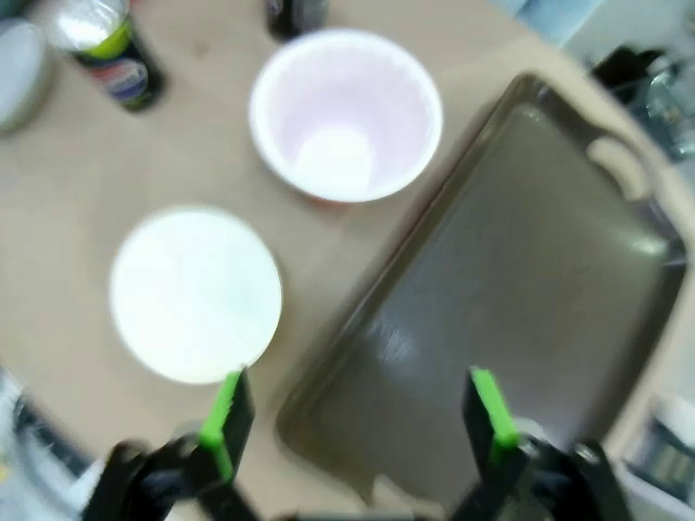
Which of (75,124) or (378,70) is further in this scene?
(75,124)

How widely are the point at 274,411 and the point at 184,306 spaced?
11.3cm

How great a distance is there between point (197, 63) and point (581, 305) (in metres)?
0.401

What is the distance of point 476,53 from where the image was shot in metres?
0.314

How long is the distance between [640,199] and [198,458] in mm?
433

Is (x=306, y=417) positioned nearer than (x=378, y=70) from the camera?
No

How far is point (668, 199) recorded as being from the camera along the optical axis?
0.335 metres

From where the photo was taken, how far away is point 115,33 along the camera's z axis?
17.2 centimetres

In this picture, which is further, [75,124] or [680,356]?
[680,356]

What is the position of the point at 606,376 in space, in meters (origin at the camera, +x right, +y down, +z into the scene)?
(0.250, 0.105, 0.323)

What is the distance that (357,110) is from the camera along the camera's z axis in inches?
10.16

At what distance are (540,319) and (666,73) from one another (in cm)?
142.1

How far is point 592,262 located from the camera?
1.051 ft

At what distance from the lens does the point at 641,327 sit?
0.328 metres

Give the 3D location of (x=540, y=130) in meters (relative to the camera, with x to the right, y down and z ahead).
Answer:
(0.172, -0.127, 0.318)

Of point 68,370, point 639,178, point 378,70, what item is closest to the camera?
point 378,70

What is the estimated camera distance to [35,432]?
268 millimetres

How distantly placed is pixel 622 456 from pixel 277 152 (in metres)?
0.456

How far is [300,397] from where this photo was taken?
0.276 metres

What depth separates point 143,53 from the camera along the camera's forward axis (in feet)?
0.704

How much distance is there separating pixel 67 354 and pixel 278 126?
25.9 cm

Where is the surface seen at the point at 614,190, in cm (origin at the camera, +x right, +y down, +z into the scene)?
(25.8, -7.8, 32.6)

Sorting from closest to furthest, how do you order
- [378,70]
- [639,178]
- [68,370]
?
[378,70] < [68,370] < [639,178]
